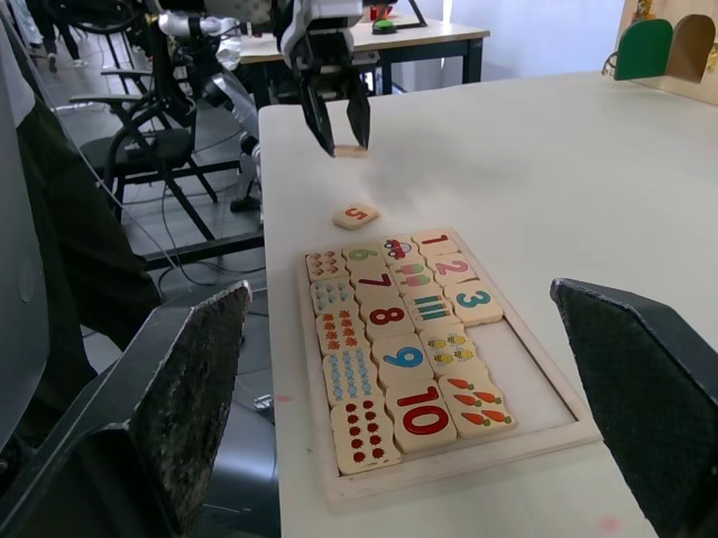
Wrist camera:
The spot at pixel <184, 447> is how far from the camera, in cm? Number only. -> 6.7
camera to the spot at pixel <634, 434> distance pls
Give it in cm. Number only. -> 7.4
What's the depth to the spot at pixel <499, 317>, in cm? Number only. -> 26.2
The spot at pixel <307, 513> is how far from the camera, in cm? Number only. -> 18.1
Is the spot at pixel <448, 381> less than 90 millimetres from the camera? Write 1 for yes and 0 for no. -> 0
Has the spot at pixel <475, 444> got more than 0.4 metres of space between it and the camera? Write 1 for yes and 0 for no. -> 0
